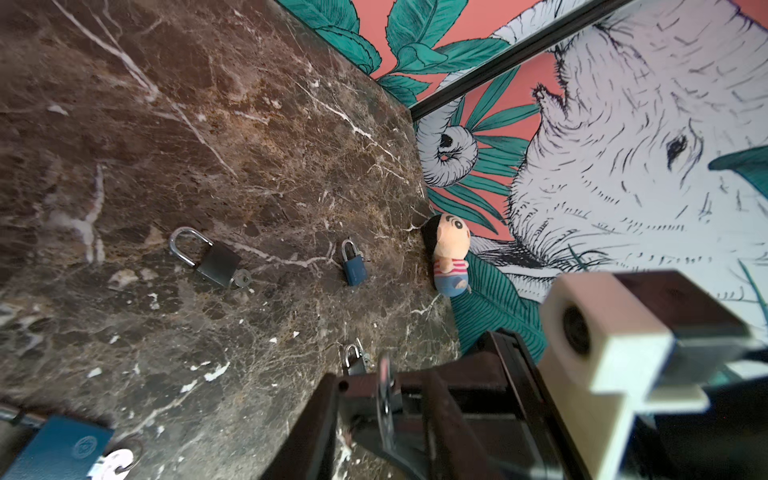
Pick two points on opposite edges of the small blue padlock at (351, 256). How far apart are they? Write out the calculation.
Physical size ≈ 6.7 cm
Edges: (346, 239), (359, 283)
Apparent size = sqrt((359 - 346)^2 + (283 - 239)^2) = 46 px
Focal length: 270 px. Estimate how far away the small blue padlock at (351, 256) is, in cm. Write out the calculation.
Depth = focal length * physical size / apparent size = 270 * 6.7 / 46 = 39.3 cm
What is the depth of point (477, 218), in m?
0.717
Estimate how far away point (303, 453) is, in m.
0.062
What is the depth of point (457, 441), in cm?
6.4
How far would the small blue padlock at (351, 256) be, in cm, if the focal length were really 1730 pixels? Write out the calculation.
Depth = focal length * physical size / apparent size = 1730 * 6.7 / 46 = 252.0 cm
